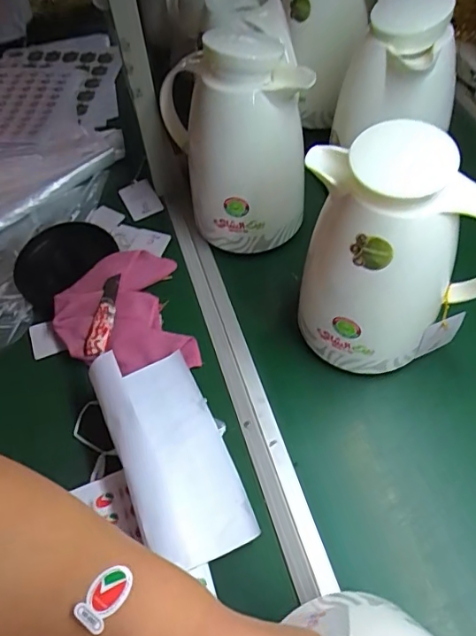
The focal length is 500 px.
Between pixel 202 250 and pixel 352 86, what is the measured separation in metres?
0.296

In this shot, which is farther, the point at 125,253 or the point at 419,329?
the point at 125,253

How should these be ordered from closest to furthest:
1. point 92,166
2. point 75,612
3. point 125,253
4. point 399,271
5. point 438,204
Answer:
point 75,612 → point 438,204 → point 399,271 → point 125,253 → point 92,166

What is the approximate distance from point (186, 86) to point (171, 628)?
619 millimetres

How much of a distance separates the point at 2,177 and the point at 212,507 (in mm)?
585

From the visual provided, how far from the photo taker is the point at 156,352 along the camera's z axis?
24.44 inches

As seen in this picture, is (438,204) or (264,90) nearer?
(438,204)

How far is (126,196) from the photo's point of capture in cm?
78.7

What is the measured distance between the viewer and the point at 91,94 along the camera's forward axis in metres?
0.939

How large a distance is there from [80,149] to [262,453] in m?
0.557

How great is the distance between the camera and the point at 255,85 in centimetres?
55.9

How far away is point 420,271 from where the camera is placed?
483 mm

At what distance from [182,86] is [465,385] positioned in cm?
51.0

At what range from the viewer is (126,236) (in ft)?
2.394

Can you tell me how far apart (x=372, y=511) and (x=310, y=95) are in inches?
24.74

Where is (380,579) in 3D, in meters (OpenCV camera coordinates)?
(0.140, 0.258, 0.493)

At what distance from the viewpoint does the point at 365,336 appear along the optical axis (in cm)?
53.4

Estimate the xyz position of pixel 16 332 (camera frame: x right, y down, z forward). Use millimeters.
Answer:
(-290, 19, 652)

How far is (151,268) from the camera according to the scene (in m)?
0.687

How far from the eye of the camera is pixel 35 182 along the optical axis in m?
0.768

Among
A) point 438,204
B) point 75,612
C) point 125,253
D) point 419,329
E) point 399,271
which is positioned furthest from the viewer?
point 125,253

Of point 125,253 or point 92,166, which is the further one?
point 92,166

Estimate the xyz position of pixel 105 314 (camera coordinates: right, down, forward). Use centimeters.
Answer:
(-16.6, -0.5, 62.5)
